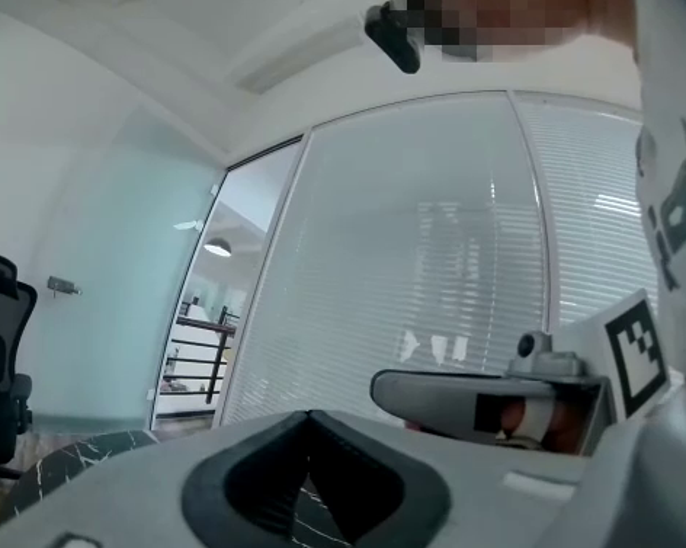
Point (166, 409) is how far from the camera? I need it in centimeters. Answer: It's roughly 144.5 centimeters from the lens.
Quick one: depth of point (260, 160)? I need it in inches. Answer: About 64.7 inches.
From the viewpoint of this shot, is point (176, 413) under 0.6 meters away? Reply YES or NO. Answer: NO
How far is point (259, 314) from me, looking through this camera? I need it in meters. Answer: It's 0.932 meters away.
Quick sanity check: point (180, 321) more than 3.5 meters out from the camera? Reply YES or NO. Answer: NO
